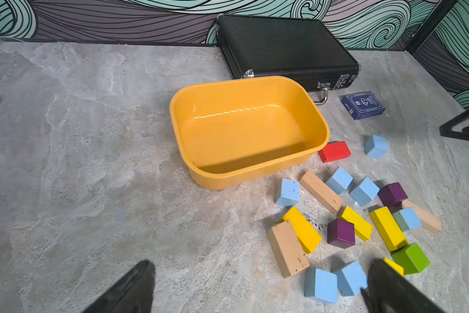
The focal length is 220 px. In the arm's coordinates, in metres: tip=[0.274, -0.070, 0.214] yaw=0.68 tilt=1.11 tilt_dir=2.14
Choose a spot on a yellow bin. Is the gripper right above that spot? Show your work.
Yellow bin: at (250, 126)
Spot straight below the gripper: (223, 296)
Gap right in the image ≈ 0.026 m
Gap up in the image ≈ 0.252 m
Image right, in the arm's axes = (cos(yaw), sin(yaw)) = (cos(0.68), sin(0.68)) = (0.778, 0.629)
Image up, in the arm's axes = (-sin(yaw), cos(yaw)) = (-0.629, 0.778)
Move = gap right × image right + gap up × image up = 0.026 × (0.778, 0.629) + 0.252 × (-0.629, 0.778) = (-0.138, 0.212) m
New position = tip + move = (0.274, -0.070) + (-0.138, 0.212) = (0.136, 0.142) m
Length of the move = √((-0.138)² + 0.212²) = 0.253 m
Lined up (within 0.02 m)? 0.253 ≥ 0.02, so no
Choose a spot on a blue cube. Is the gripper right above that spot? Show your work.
Blue cube: at (320, 281)
Spot straight below the gripper: (223, 296)
Gap right in the image ≈ 0.117 m
Gap up in the image ≈ 0.014 m
Image right, in the arm's axes = (cos(yaw), sin(yaw)) = (cos(0.68), sin(0.68)) = (0.778, 0.629)
Image up, in the arm's axes = (-sin(yaw), cos(yaw)) = (-0.629, 0.778)
Move = gap right × image right + gap up × image up = 0.117 × (0.778, 0.629) + 0.014 × (-0.629, 0.778) = (0.082, 0.084) m
New position = tip + move = (0.274, -0.070) + (0.082, 0.084) = (0.356, 0.014) m
Length of the move = √(0.082² + 0.084²) = 0.117 m
Lined up (within 0.02 m)? 0.117 ≥ 0.02, so no
